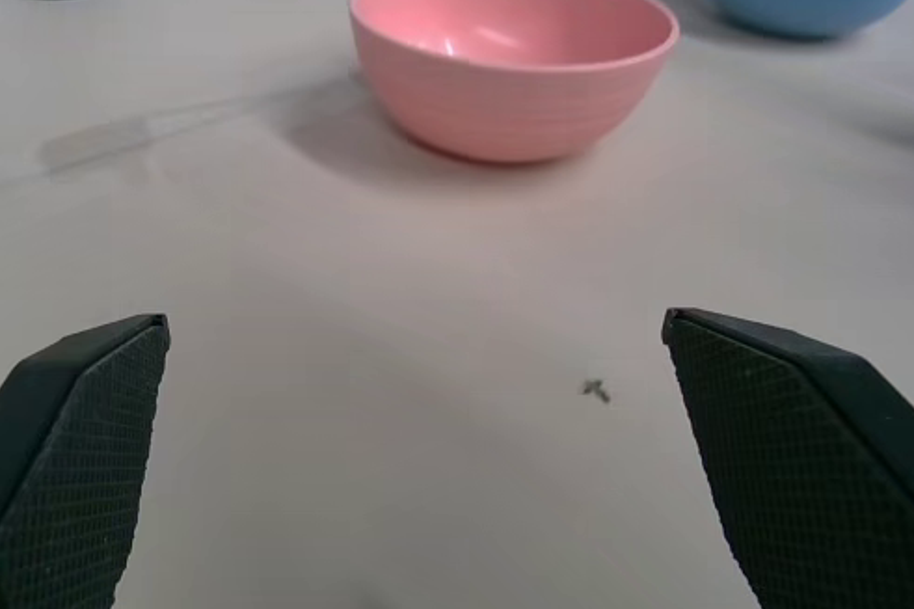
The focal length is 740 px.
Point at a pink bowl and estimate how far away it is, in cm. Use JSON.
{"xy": [447, 56], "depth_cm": 26.2}
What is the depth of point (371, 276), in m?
0.253
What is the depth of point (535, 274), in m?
0.251
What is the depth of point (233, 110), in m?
0.357
